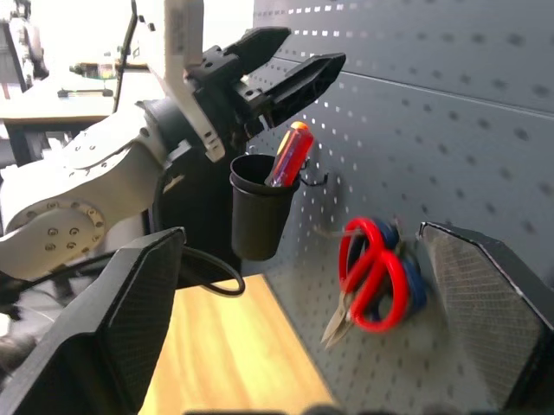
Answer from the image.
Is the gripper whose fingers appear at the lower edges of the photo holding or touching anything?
No, the gripper's fingers are open and are not visibly holding anything.
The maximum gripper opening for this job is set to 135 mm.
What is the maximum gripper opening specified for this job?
135 mm
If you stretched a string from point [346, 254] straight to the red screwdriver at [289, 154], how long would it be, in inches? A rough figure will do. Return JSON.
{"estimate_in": 5}
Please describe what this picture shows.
A robot arm and the open fingers of a gripper are seen beside a grey pegboard on which red-handled scissors hang near a black cup containing a red tool, above a light wooden surface.
